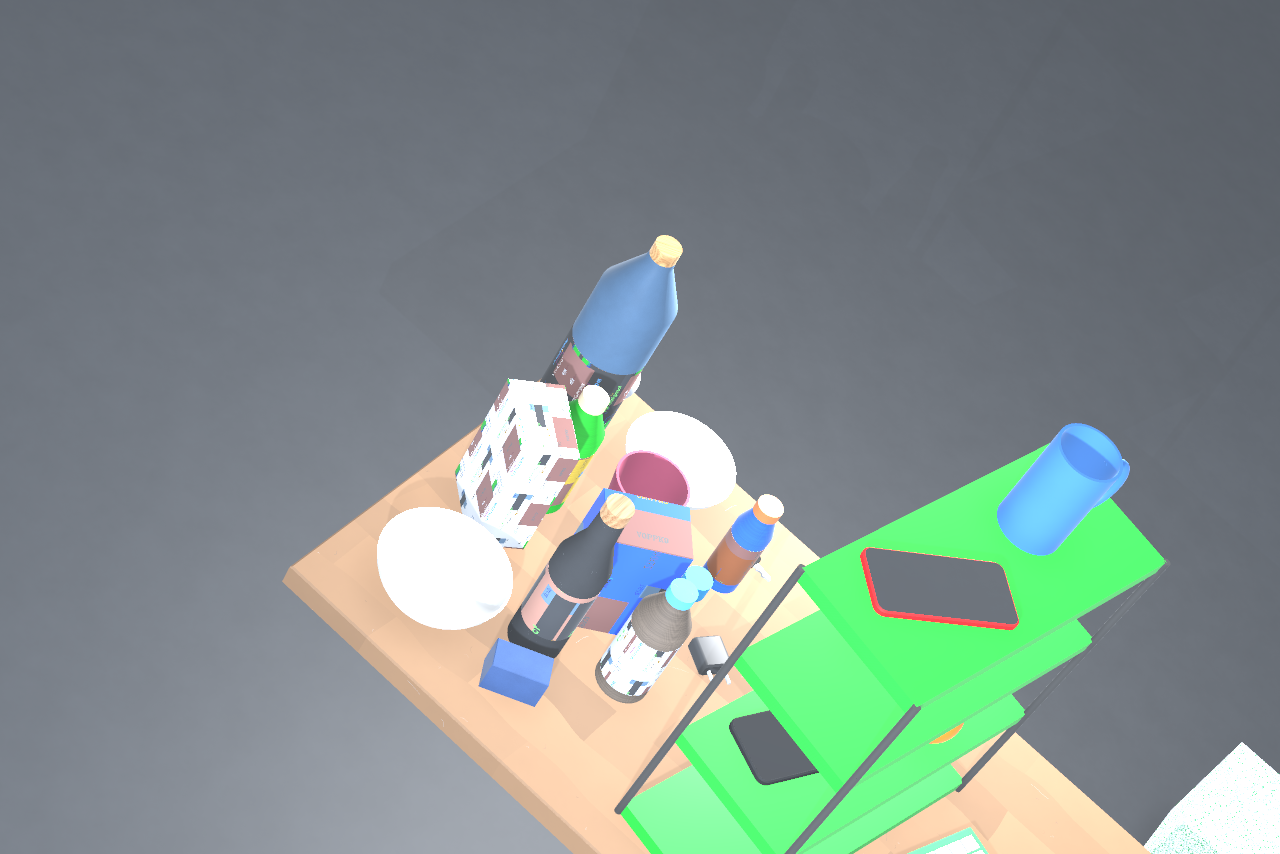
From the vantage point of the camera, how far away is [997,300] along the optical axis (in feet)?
15.187

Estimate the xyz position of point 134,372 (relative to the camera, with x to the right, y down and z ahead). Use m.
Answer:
(-0.717, -0.077, 3.751)

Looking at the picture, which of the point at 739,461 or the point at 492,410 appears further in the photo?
the point at 739,461

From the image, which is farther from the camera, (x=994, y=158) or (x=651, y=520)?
(x=994, y=158)

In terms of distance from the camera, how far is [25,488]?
11.649 ft

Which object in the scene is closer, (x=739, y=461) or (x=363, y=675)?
(x=363, y=675)

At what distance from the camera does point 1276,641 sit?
4364 mm

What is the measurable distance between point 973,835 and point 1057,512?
50.0 cm

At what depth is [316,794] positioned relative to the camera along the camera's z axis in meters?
3.433

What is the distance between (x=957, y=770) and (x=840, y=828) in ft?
1.120

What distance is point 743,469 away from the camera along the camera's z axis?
4.117 m

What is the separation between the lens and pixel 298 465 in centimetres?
376.5

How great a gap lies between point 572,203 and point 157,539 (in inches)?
42.03

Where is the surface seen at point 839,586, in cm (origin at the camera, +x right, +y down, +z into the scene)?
(17.6, 14.1, 233.2)

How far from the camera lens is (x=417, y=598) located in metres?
2.683

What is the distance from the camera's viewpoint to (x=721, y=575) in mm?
2840

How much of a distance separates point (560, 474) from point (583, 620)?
162mm
